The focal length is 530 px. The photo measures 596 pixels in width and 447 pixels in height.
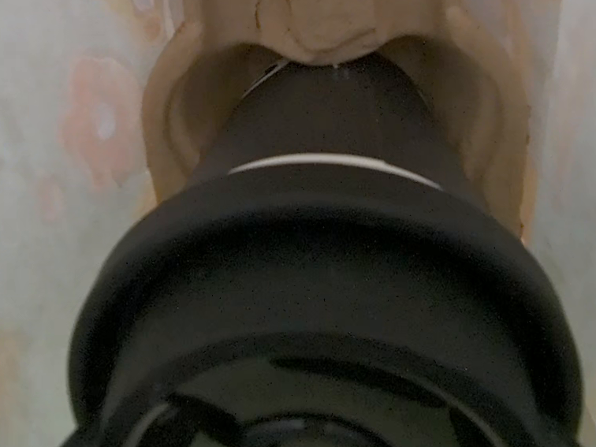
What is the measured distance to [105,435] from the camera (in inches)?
3.09

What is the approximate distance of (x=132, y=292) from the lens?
0.084m

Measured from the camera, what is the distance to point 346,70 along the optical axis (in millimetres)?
133

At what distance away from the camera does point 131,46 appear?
16.7cm

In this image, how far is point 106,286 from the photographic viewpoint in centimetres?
8.3

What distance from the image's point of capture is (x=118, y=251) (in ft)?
0.274

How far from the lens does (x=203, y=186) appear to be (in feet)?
0.266

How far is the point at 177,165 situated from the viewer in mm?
156
